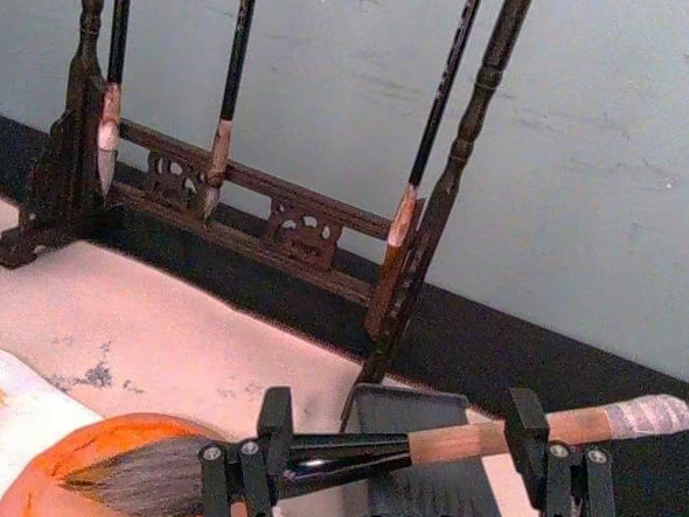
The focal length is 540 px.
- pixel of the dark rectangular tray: <406, 409>
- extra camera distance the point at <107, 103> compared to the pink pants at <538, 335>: no pink pants in this image
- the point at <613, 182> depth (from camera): 42.0 cm
